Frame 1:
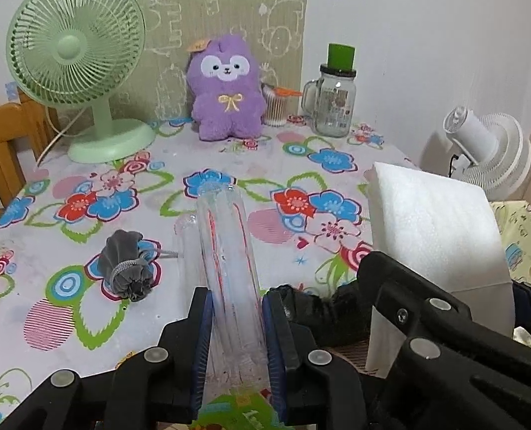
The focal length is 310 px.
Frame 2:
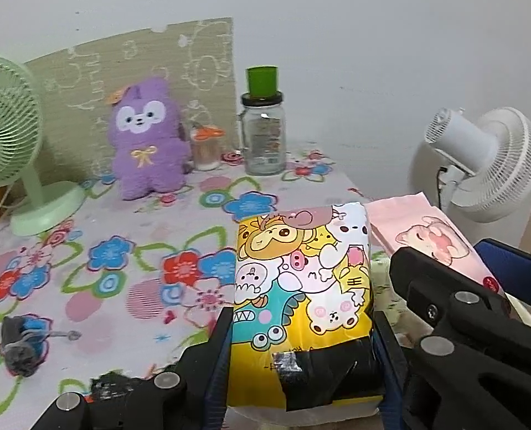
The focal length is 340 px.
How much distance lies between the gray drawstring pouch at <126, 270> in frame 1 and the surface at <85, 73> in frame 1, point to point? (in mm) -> 301 millimetres
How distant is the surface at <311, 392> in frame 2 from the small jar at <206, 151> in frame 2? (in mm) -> 579 millimetres
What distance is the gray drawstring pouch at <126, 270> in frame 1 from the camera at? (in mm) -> 242 millimetres
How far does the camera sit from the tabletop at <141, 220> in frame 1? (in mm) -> 354 millimetres
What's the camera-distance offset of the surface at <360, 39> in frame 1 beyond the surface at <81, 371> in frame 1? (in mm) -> 429 millimetres
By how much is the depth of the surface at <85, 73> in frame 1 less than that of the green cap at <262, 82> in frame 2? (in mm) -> 185 millimetres
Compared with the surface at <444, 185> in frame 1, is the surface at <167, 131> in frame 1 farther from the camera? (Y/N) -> Y
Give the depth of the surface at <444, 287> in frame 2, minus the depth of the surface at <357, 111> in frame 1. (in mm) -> -649 millimetres
